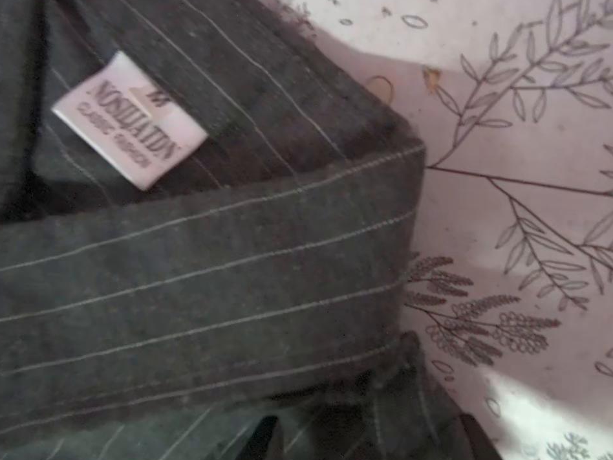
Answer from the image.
A gripper closing on the white label at (119, 111) needs an opening of about 30 mm.
The white label at (119, 111) has a depth from the camera of 109 mm.
